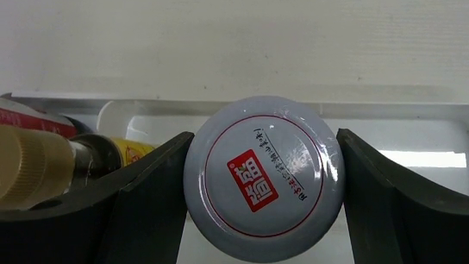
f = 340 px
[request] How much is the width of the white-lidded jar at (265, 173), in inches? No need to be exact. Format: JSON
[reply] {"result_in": 2}
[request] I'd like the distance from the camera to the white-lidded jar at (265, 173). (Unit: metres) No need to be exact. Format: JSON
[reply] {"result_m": 0.11}
